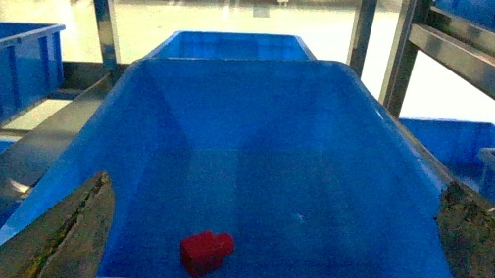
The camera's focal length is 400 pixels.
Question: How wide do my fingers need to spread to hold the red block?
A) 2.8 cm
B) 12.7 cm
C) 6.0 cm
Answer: C)

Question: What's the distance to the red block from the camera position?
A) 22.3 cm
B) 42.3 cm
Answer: B)

